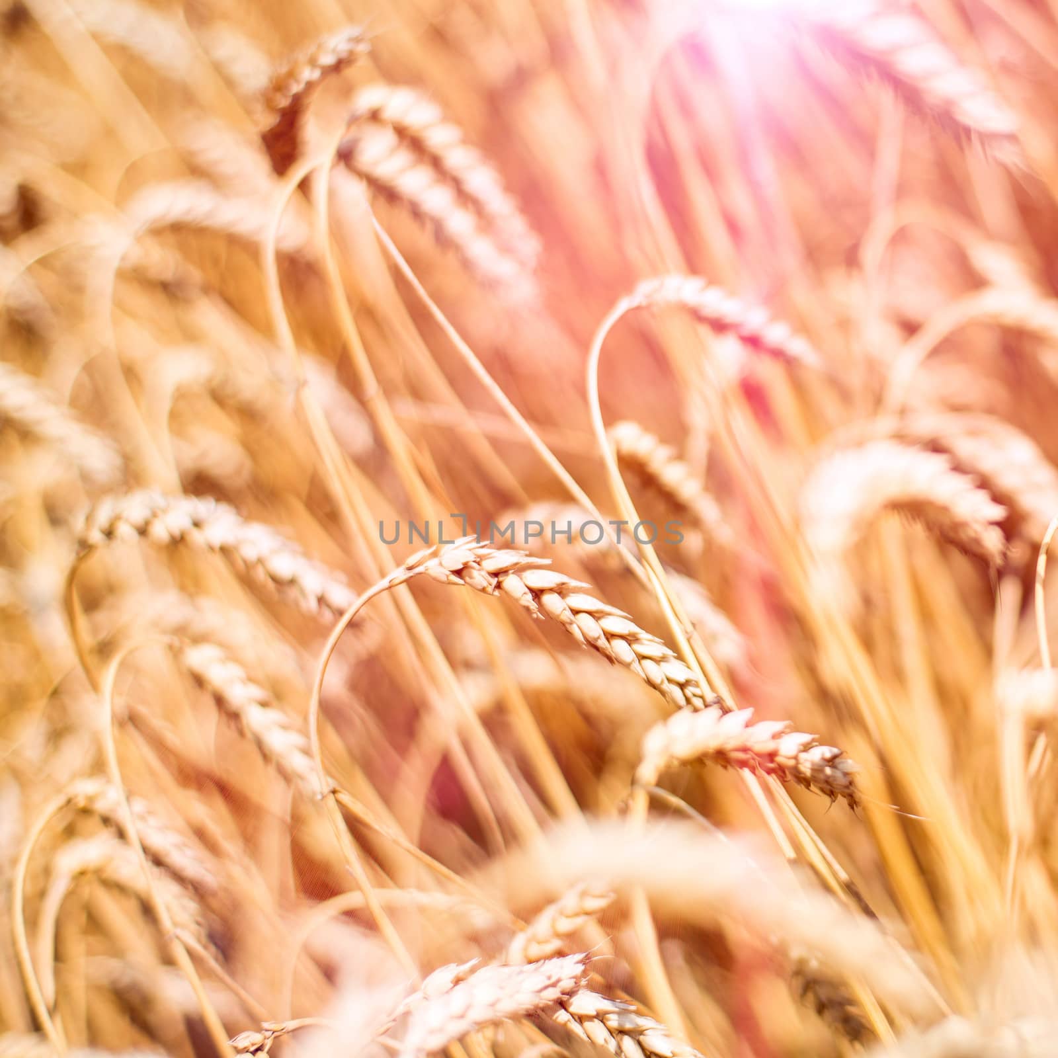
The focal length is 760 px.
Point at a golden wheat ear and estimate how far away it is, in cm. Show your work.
Pixel: (303, 87)
Opposite edges: (266, 149), (350, 26)
Apparent size = sqrt((350 - 266)**2 + (149 - 26)**2) = 149 px
Physical size ~ 5.6 cm
Depth = focal length * physical size / apparent size = 760 * 5.6 / 149 = 28.6 cm
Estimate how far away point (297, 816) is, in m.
0.397
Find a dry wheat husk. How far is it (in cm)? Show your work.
Pixel: (562, 610)
Opposite edges: (428, 549), (701, 689)
Apparent size = sqrt((701 - 428)**2 + (689 - 549)**2) = 307 px
Physical size ~ 8.3 cm
Depth = focal length * physical size / apparent size = 760 * 8.3 / 307 = 20.5 cm
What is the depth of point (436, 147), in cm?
28.3
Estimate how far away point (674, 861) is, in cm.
21.9
